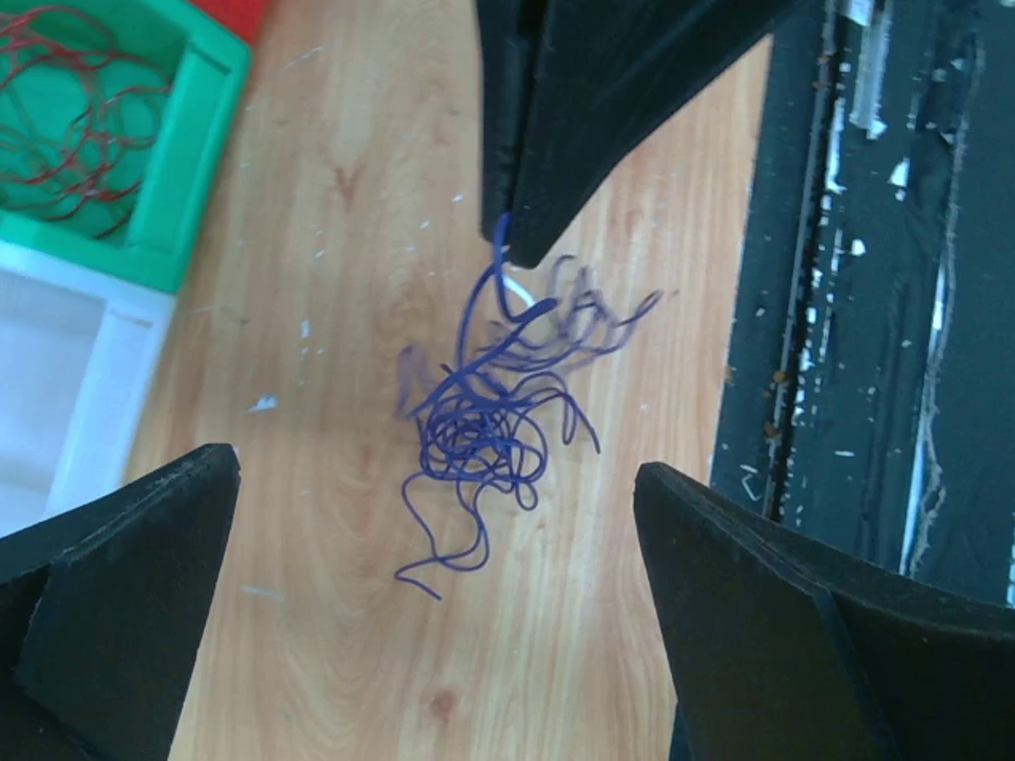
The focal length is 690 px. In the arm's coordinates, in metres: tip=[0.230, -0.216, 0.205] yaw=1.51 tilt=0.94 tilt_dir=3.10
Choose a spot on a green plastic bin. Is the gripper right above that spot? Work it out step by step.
Green plastic bin: at (211, 74)
Spot straight below the gripper: (446, 448)
Offset right in the image ~ -0.108 m
Offset up in the image ~ 0.167 m
Image right, in the arm's axes = (cos(yaw), sin(yaw)) = (cos(1.51), sin(1.51)) = (0.061, 0.998)
Image up, in the arm's axes = (-sin(yaw), cos(yaw)) = (-0.998, 0.061)
Move = offset right * image right + offset up * image up = -0.108 * (0.061, 0.998) + 0.167 * (-0.998, 0.061) = (-0.173, -0.098) m
New position = tip + move = (0.230, -0.216) + (-0.173, -0.098) = (0.057, -0.314) m
Length of the move = sqrt((-0.173)**2 + (-0.098)**2) = 0.199 m
Lined up (within 0.02 m)? 0.199 >= 0.02, so no
